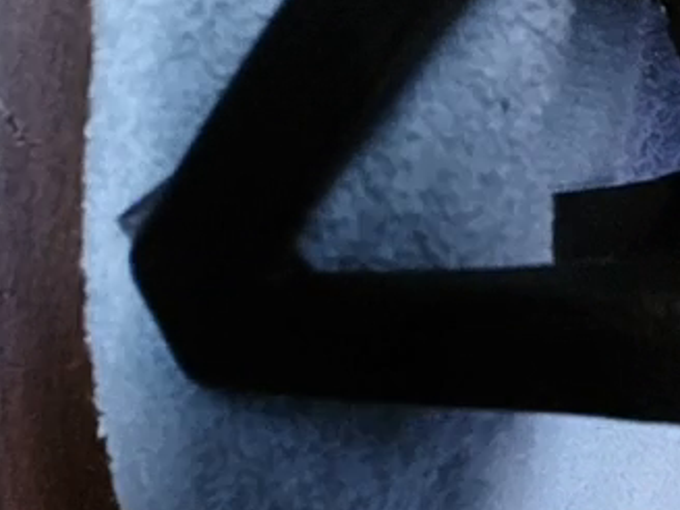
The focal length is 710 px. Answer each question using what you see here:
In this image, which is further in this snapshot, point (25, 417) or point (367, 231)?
point (25, 417)

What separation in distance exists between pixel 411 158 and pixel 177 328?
0.026 m

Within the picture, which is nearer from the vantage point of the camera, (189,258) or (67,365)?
(189,258)

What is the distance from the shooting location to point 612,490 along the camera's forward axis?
0.116 m

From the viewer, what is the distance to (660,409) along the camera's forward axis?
0.140 feet

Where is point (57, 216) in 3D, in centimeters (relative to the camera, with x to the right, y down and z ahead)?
(-3.7, -0.5, 8.7)

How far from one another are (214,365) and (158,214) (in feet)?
0.048

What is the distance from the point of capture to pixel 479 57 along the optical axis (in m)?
0.063

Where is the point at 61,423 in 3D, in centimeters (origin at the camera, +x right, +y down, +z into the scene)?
(-3.9, 2.4, 9.3)

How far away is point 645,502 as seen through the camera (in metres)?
0.121

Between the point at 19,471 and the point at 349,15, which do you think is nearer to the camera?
the point at 349,15

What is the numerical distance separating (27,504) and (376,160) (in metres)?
0.074

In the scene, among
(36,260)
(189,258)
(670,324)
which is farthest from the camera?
(36,260)

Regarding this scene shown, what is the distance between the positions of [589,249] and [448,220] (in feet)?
0.089

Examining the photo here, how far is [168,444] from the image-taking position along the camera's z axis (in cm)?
6.8

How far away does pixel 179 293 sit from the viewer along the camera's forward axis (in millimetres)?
62

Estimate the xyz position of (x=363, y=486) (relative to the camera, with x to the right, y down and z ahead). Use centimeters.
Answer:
(0.3, 2.5, 7.4)

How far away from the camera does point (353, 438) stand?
0.237ft

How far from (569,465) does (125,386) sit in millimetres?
76

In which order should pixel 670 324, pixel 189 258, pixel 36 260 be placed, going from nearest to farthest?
pixel 670 324 < pixel 189 258 < pixel 36 260

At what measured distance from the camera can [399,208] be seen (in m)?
0.063

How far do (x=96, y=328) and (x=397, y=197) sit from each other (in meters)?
0.033

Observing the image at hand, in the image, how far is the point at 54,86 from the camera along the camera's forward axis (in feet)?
0.272
